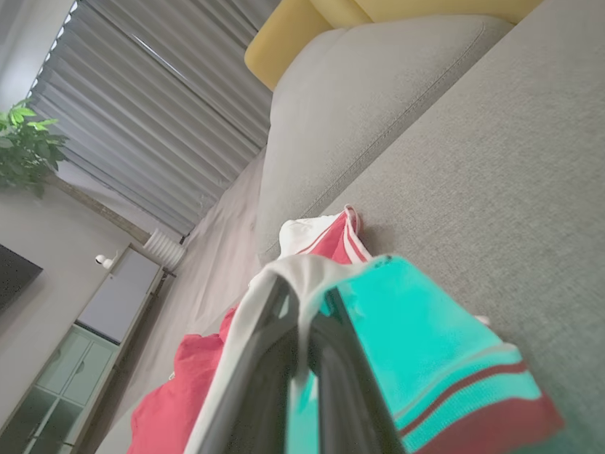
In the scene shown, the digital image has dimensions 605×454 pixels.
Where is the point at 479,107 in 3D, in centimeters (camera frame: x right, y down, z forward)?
(14.2, -9.6, 29.1)

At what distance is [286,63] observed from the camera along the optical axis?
103.81 inches

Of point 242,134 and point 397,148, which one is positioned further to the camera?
point 242,134

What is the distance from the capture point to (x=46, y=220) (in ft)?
9.969

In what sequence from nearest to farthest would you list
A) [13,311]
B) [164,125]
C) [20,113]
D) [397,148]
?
[397,148], [13,311], [20,113], [164,125]

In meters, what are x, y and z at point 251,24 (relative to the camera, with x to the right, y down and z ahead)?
(-0.460, -1.816, 3.281)

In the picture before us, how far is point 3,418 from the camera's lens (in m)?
1.653

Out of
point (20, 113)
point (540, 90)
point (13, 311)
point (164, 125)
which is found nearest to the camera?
point (540, 90)

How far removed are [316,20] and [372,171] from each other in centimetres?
247.2

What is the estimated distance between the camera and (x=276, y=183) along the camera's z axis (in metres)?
0.758

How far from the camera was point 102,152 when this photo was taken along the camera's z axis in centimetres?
376.6

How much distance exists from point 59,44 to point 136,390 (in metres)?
3.187

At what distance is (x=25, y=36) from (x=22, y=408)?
3.228 m

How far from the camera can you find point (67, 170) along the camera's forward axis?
3634 millimetres

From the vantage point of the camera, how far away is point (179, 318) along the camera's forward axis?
2.196 m

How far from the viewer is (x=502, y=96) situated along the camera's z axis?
0.901 ft

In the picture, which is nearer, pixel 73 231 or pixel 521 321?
pixel 521 321

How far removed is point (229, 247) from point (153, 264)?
1164mm

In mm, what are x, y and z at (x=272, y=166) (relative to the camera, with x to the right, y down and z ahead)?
(-76, -151, 913)

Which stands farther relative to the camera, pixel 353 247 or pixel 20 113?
pixel 20 113

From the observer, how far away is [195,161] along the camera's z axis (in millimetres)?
3855

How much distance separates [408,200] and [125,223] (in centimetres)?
359.8

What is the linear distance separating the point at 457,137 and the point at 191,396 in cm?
31.8
